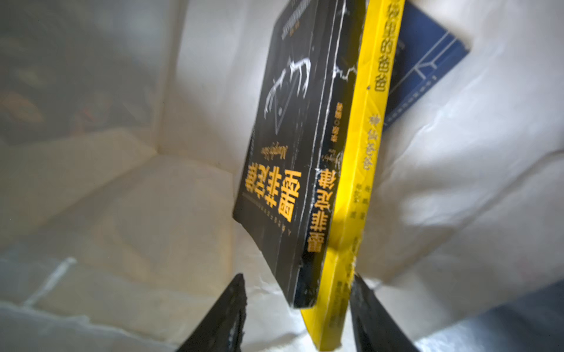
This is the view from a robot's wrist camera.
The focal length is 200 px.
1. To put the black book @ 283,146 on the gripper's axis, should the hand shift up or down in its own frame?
Up.
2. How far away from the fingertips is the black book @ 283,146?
7 cm.
